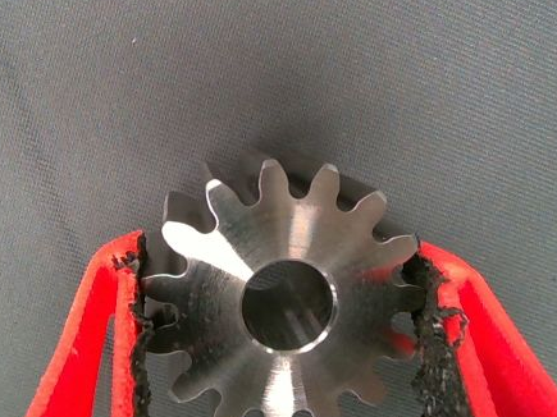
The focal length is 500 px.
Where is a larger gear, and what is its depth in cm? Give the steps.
Position in the image: (286, 303)
Endpoints: (168, 303), (421, 290)
Size in the image = sqrt((421 - 168)^2 + (303 - 290)^2) = 253 px
Real size ≈ 4.2 cm
Depth = focal length * real size / size in the image = 500 * 4.2 / 253 = 8.3 cm
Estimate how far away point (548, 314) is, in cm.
14.3
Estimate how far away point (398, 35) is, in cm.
12.4
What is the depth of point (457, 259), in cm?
8.2
